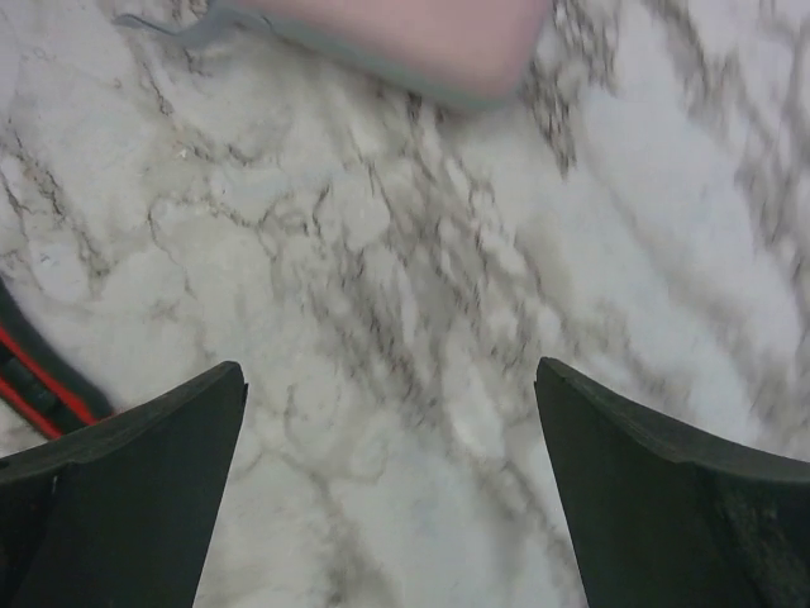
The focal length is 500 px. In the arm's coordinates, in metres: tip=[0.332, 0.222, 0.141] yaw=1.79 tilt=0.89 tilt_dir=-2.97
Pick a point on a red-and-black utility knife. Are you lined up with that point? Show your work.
Red-and-black utility knife: at (48, 393)
Where the gripper would land if lowered straight down: (384, 345)
Gap right in the picture ≈ -0.173 m
Gap up in the picture ≈ -0.021 m
Picture right, in the arm's axes = (cos(yaw), sin(yaw)) = (cos(1.79), sin(1.79)) = (-0.217, 0.976)
Picture up, in the arm's axes = (-sin(yaw), cos(yaw)) = (-0.976, -0.217)
Move = gap right × picture right + gap up × picture up = -0.173 × (-0.217, 0.976) + (-0.021) × (-0.976, -0.217) = (0.058, -0.164) m
Target = tip + move = (0.332, 0.222) + (0.058, -0.164) = (0.390, 0.058) m
Distance to move = √(0.058² + (-0.164)²) = 0.174 m
Lined up (within 0.02 m)? 0.174 ≥ 0.02, so no
